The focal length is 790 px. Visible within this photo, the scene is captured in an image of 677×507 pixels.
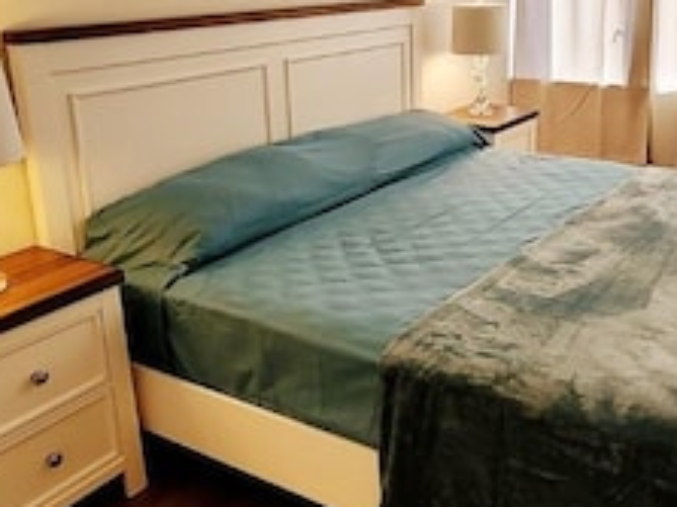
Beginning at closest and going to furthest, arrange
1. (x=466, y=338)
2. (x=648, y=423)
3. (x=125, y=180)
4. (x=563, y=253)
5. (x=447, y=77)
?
(x=648, y=423) → (x=466, y=338) → (x=563, y=253) → (x=125, y=180) → (x=447, y=77)

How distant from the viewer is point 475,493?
5.30 ft

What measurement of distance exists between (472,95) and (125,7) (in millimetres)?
2116

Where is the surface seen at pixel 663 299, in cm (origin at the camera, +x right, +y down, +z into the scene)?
(80, 11, 183)

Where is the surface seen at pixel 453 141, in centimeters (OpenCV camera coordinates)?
(49, -47, 318)

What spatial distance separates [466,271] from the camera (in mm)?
2099

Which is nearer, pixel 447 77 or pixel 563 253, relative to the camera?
pixel 563 253

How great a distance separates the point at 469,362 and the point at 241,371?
63 centimetres

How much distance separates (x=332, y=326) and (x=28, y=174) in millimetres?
1022

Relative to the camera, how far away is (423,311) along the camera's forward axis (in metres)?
1.90

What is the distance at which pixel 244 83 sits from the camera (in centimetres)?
282

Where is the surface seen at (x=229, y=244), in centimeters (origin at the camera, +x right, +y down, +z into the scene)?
(-29, -4, 232)

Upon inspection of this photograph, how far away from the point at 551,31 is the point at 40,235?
2.99 m

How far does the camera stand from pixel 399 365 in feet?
5.57

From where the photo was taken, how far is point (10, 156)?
1894mm

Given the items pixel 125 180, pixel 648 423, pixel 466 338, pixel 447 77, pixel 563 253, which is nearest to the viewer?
pixel 648 423

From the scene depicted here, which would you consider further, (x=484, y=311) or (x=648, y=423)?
(x=484, y=311)

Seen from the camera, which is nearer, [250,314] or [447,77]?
[250,314]

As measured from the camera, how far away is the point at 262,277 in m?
2.14

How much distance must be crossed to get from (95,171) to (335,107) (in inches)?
43.4

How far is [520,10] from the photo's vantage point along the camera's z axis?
4307 millimetres

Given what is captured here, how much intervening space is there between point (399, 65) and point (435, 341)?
2.09 metres

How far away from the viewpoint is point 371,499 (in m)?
1.87
